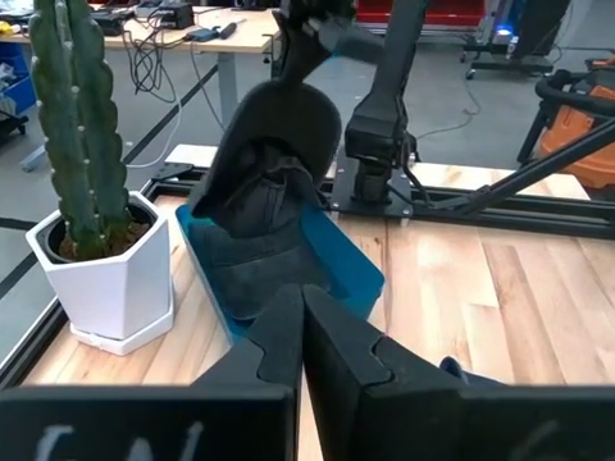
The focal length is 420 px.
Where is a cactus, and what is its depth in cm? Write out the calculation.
Pixel: (72, 74)
Edge pixels: (44, 133), (117, 120)
Span in the image = sqrt((117 - 44)^2 + (133 - 120)^2) = 74 px
Actual span ≈ 6.1 cm
Distance from the camera = focal length * actual span / span in the image = 420 * 6.1 / 74 = 34.6 cm
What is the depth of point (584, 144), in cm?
53.6
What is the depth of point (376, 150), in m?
0.594
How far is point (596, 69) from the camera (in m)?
2.059
